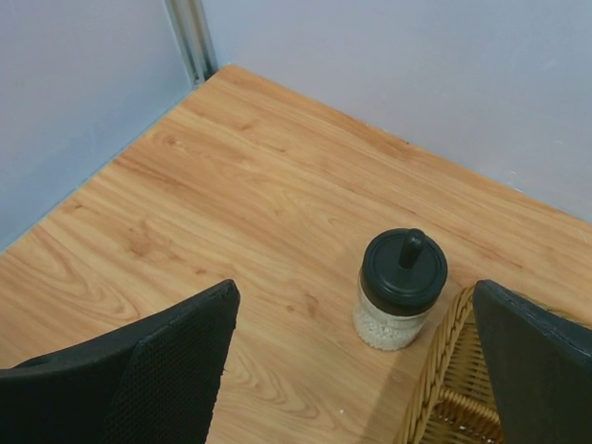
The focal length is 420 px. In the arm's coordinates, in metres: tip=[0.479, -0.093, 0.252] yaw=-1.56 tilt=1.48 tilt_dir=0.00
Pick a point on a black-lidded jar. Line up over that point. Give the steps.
Black-lidded jar: at (404, 268)
Spot straight below the gripper: (333, 417)
Gap right in the image ≈ 0.043 m
Gap up in the image ≈ 0.079 m
Image right, in the arm's axes = (cos(yaw), sin(yaw)) = (cos(-1.56), sin(-1.56)) = (0.011, -1.000)
Image up, in the arm's axes = (-sin(yaw), cos(yaw)) = (1.000, 0.011)
Move = gap right × image right + gap up × image up = 0.043 × (0.011, -1.000) + 0.079 × (1.000, 0.011) = (0.079, -0.042) m
New position = tip + move = (0.479, -0.093) + (0.079, -0.042) = (0.558, -0.135) m
Length of the move = √(0.079² + (-0.042)²) = 0.089 m
Lined up to begin with (within 0.02 m)? 0.089 ≥ 0.02, so no
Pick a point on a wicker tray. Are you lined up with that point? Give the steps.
Wicker tray: at (449, 431)
Spot straight below the gripper: (333, 417)
Gap right in the image ≈ 0.095 m
Gap up in the image ≈ -0.009 m
Image right, in the arm's axes = (cos(yaw), sin(yaw)) = (cos(-1.56), sin(-1.56)) = (0.011, -1.000)
Image up, in the arm's axes = (-sin(yaw), cos(yaw)) = (1.000, 0.011)
Move = gap right × image right + gap up × image up = 0.095 × (0.011, -1.000) + (-0.009) × (1.000, 0.011) = (-0.008, -0.095) m
New position = tip + move = (0.479, -0.093) + (-0.008, -0.095) = (0.471, -0.188) m
Length of the move = √((-0.008)² + (-0.095)²) = 0.095 m
Lined up (within 0.02 m)? 0.095 ≥ 0.02, so no
